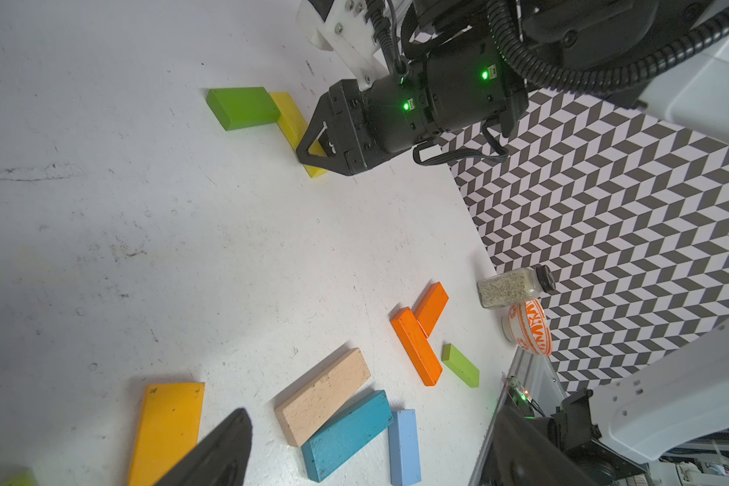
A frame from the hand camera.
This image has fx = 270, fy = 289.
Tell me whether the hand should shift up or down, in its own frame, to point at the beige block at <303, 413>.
Down
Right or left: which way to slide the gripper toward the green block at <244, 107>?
Left
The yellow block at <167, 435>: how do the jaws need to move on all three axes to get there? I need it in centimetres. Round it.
11 cm to the left, 7 cm down and 3 cm forward
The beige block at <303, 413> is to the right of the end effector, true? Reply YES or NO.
NO
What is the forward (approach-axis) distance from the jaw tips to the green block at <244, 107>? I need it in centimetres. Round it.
23 cm
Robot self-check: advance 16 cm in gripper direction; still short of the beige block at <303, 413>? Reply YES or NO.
NO
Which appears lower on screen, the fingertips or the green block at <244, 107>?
The fingertips
